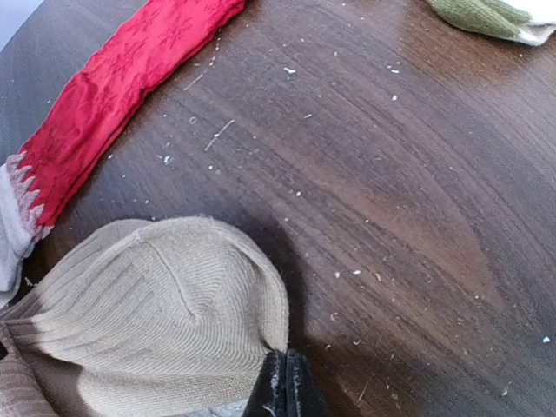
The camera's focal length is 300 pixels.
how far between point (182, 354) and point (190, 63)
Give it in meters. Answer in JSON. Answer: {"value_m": 0.140}
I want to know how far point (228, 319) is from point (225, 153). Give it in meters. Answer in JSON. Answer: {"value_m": 0.066}
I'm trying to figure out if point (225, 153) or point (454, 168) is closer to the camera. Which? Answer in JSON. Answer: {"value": "point (454, 168)"}
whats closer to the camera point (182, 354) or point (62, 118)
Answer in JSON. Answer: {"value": "point (182, 354)"}
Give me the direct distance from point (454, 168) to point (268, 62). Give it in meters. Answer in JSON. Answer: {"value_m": 0.096}
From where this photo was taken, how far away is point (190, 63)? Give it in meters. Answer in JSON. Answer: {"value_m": 0.141}
